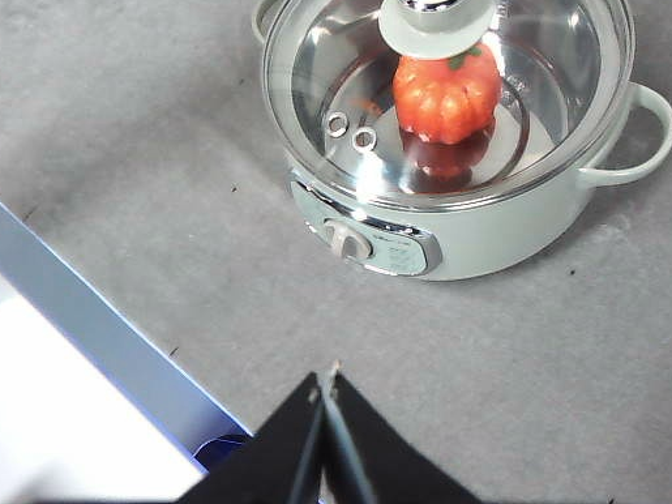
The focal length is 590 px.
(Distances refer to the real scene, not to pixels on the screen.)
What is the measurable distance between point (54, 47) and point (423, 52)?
48.4cm

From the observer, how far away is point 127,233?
54.8 centimetres

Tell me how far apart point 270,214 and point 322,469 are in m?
0.42

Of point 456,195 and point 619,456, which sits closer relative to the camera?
point 456,195

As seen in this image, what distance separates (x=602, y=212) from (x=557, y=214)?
0.320ft

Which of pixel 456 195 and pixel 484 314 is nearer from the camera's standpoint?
pixel 456 195

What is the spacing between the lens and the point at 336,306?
0.48m

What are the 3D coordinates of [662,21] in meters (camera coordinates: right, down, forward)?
(0.287, -0.203, 0.533)

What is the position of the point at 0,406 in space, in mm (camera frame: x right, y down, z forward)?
(-302, 140, 523)

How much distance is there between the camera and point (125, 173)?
0.58m

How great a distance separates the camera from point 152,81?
617 millimetres

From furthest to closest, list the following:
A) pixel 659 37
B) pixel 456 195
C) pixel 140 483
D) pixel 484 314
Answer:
pixel 659 37 > pixel 140 483 > pixel 484 314 > pixel 456 195

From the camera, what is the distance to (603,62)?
1.268 feet

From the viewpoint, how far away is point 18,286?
1.929 ft

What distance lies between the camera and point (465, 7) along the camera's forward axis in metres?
0.35

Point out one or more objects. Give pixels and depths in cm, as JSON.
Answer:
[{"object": "orange pumpkin", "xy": [446, 93], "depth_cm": 42.1}, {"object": "lid", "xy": [347, 54], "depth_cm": 48.9}, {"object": "pot", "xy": [473, 230], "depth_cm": 37.3}]

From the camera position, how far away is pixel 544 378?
17.02 inches

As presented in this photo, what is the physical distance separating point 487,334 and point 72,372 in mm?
373
